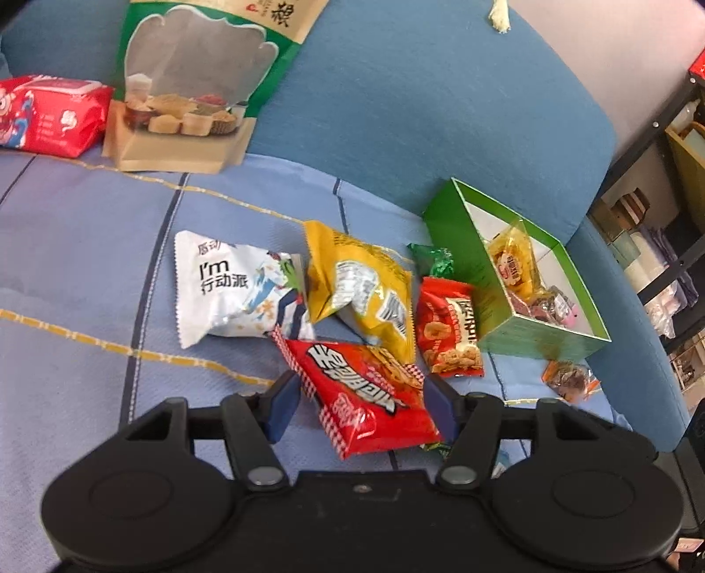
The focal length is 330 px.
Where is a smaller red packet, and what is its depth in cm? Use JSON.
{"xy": [446, 335], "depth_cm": 27.2}
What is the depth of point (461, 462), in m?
0.064
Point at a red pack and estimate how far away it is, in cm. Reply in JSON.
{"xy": [368, 396], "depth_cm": 15.4}
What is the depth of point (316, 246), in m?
0.228
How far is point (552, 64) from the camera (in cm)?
30.9
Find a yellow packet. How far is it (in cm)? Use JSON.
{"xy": [356, 281], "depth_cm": 21.2}
